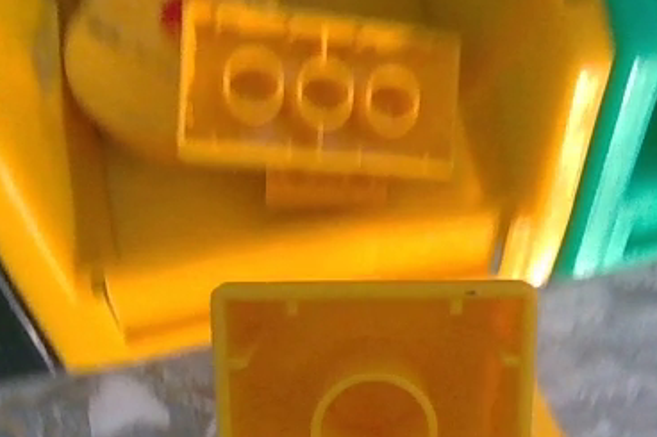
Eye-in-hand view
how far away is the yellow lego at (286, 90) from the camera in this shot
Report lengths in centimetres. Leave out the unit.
15.8
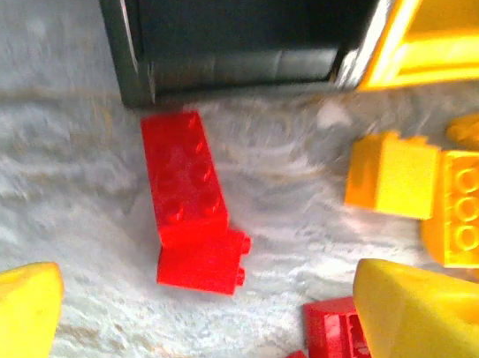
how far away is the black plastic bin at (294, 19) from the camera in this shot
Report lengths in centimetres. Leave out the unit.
20.4
